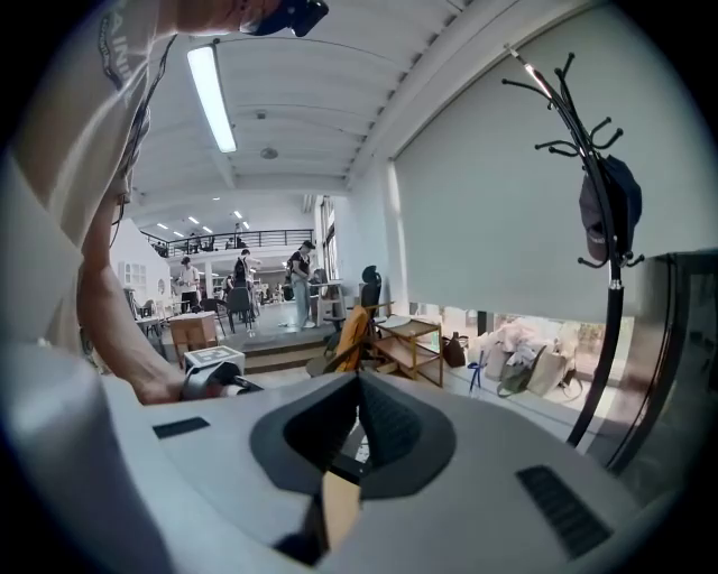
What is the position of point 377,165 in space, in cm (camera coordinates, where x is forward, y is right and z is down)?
(187.8, 20.7, -158.4)

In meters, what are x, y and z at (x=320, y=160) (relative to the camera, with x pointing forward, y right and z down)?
(2.261, -0.647, -2.027)

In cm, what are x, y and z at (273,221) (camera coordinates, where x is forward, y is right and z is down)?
(393.2, -228.6, -175.6)

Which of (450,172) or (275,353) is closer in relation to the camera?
(450,172)

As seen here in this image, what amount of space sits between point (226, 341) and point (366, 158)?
353.5 cm

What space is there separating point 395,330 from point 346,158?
2648 millimetres

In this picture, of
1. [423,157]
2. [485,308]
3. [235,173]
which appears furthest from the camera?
[235,173]

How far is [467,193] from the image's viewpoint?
108.0 centimetres

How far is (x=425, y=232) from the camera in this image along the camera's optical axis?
1.582 m

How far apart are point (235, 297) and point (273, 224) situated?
7.411ft

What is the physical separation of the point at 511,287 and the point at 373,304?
1184mm

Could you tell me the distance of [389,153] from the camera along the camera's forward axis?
5.932 feet

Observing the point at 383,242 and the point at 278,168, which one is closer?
the point at 383,242

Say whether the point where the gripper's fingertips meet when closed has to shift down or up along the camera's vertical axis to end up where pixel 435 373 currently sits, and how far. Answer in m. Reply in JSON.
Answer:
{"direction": "down", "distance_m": 0.657}

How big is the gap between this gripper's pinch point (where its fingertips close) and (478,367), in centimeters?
123.8

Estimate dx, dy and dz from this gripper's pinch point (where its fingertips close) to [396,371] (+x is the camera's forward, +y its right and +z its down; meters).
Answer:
(1.619, 0.393, 0.854)

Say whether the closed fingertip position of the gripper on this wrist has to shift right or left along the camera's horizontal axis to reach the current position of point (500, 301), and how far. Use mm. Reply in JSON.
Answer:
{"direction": "right", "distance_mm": 940}

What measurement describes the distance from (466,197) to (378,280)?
3.672 ft

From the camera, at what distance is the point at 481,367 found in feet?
3.036

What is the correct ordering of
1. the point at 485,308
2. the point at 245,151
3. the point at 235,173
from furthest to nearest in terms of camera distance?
the point at 235,173, the point at 245,151, the point at 485,308

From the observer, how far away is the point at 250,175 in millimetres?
2212

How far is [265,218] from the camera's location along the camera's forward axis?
12.632ft

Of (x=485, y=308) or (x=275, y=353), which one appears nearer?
(x=485, y=308)

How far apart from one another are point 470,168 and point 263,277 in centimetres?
449.5

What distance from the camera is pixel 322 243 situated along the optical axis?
167.46 inches

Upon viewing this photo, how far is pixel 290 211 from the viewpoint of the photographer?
404.6 cm

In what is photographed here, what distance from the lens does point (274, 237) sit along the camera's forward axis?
13.454ft
